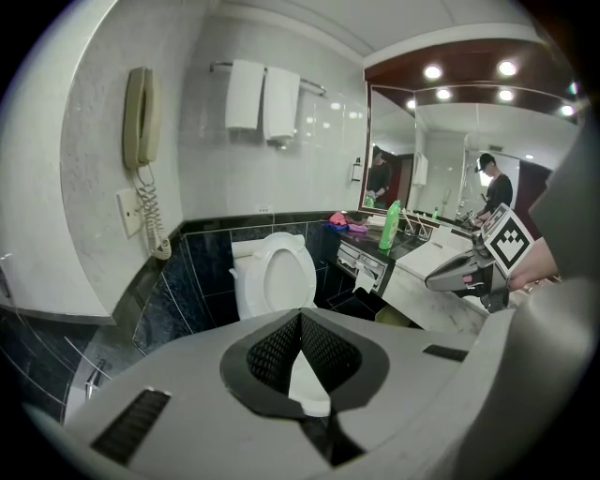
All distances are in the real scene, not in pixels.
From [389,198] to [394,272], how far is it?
2.657ft

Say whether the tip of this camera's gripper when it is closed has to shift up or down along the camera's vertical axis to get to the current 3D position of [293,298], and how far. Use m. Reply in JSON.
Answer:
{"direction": "down", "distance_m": 0.257}

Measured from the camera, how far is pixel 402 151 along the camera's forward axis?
0.870 m

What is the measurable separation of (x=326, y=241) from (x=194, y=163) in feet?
2.853

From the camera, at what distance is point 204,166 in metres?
0.527

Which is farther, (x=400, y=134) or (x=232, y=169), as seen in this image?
(x=400, y=134)

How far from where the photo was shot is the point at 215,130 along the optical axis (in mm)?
486

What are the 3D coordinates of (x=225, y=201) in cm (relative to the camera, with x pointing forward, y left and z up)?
(63.1, 35.9, 18.4)

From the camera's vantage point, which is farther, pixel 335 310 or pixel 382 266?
pixel 335 310

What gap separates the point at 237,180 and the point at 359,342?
73.2 centimetres

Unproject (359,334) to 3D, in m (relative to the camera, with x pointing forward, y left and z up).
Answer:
(0.066, -0.033, -0.053)

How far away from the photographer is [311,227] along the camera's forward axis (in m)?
0.934

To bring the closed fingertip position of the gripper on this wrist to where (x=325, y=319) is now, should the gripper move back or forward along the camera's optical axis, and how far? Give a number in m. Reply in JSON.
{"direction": "back", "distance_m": 0.024}

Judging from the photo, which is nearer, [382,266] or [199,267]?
[382,266]

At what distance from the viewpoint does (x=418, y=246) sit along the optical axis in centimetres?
70.0

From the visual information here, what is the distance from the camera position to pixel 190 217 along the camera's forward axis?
575 mm

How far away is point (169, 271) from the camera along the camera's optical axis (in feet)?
1.182

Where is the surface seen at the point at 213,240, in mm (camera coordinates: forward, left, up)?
(667, 445, -8)

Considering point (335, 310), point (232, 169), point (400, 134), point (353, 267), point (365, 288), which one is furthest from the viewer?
point (335, 310)

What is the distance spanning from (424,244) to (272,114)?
1.111 metres

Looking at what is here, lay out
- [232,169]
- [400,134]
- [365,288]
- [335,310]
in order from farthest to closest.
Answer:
[335,310] → [400,134] → [365,288] → [232,169]

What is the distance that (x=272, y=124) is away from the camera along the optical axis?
1.689 feet

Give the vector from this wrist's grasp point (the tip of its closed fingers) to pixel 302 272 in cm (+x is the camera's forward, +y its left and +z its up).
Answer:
(55.5, -0.6, -10.6)

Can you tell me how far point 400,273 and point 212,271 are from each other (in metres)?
0.952

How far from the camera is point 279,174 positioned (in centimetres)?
71.0

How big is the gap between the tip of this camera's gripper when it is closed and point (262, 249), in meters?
0.492

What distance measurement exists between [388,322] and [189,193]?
1.397 metres
